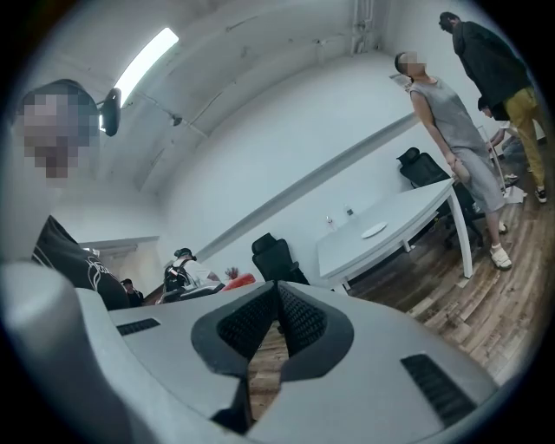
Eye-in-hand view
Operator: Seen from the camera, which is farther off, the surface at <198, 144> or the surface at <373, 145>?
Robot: It's the surface at <198, 144>.
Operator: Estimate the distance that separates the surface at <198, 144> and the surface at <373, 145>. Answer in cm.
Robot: Close to 264 cm.
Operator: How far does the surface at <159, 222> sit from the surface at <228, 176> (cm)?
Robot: That's roughly 177 cm.
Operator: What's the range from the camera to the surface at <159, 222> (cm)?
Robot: I'd estimate 205 cm.
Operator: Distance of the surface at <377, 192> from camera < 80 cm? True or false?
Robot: false
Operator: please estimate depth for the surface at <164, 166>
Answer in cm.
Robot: Close to 180 cm.
